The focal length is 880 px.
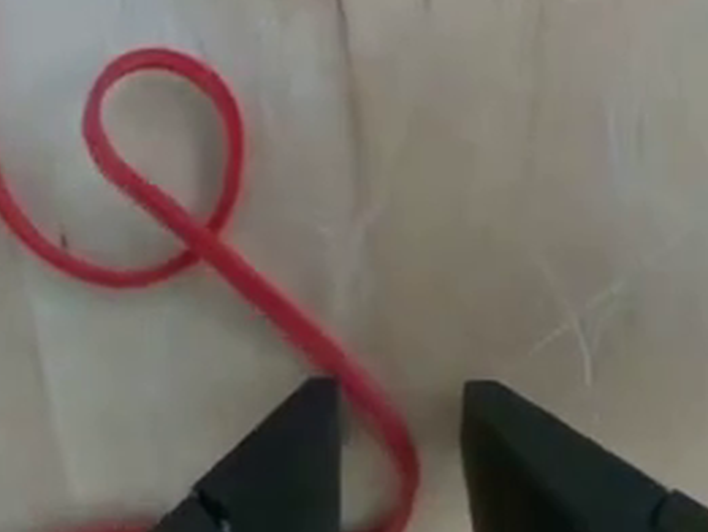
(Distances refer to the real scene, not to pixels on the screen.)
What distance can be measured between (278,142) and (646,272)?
47 millimetres

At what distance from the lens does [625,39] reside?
0.336 ft

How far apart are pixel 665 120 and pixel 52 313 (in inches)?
3.06

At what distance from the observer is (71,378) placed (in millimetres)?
111

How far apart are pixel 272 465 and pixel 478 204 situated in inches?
1.69

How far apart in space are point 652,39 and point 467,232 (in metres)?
0.030

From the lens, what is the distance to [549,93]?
10.4 centimetres

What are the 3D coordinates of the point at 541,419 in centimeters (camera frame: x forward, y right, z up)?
(9.5, 2.0, -1.6)

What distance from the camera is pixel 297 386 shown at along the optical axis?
110mm

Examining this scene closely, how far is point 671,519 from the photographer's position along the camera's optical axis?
0.236ft

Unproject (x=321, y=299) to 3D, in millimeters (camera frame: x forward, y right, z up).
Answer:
(108, -4, -4)

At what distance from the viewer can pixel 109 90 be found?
0.349ft

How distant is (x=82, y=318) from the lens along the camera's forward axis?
11.0cm

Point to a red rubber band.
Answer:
(4, 207)

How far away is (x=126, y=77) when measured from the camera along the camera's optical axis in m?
0.106
